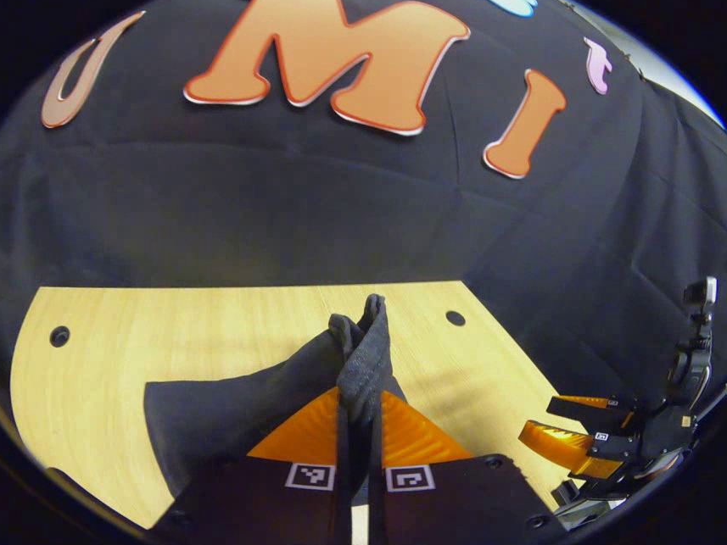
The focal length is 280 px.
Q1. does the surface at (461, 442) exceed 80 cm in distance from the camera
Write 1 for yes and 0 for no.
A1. 0

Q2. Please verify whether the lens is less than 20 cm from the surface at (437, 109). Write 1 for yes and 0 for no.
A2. 0

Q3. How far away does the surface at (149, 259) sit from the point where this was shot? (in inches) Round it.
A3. ~17 in.

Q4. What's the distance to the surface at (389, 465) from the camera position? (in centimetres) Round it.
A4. ~7 cm.

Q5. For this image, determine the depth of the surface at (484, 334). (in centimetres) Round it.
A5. ~65 cm.

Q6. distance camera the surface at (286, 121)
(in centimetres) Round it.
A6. ~34 cm.

